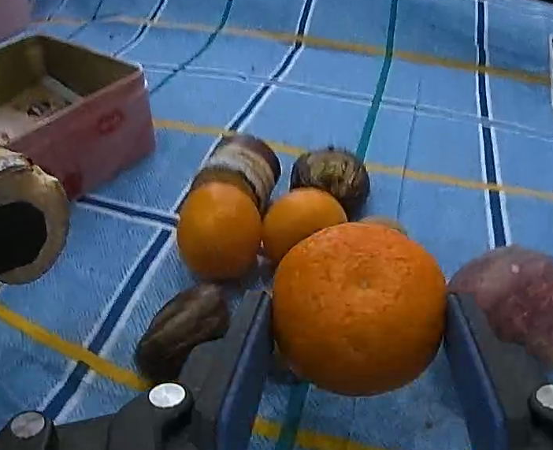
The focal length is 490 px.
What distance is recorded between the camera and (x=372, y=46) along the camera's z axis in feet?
1.237

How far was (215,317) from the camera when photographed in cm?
15.6

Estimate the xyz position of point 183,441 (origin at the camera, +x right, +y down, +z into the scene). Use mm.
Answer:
(-17, 37, 77)

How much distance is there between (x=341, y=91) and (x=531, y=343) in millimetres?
240

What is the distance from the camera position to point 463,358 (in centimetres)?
9.7

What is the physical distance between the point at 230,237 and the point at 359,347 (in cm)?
9.1

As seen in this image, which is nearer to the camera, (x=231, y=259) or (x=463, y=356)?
(x=463, y=356)

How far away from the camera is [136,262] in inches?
8.14

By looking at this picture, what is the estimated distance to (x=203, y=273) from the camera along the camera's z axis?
191mm

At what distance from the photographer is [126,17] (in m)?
0.443

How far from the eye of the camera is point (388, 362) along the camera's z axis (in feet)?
0.350

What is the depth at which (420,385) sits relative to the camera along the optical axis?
159mm

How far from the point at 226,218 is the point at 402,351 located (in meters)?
0.100

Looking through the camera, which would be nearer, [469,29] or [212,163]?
[212,163]

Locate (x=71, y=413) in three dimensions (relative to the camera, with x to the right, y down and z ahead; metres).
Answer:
(-0.073, 0.066, 0.149)

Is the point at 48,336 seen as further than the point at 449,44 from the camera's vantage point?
No

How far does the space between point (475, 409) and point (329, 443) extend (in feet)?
0.239

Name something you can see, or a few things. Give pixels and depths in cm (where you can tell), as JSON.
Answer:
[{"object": "purple fruit", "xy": [517, 302], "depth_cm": 13.5}, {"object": "tin box", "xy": [36, 117]}, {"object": "kiwi-like fruit", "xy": [183, 329], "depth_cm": 15.1}]
